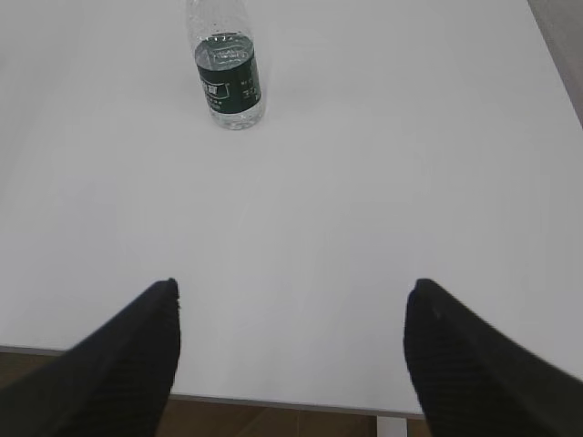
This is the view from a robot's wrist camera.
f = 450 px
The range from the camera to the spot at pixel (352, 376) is 12.7 inches.
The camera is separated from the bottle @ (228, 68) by 16.4 inches.
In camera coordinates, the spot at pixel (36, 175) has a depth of 17.8 inches.
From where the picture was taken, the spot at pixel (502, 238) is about 15.3 inches away.
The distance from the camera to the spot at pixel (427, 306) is 4.0 inches.
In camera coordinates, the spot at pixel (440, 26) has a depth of 22.8 inches.
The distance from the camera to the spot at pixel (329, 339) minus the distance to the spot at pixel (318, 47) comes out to -8.9 inches.
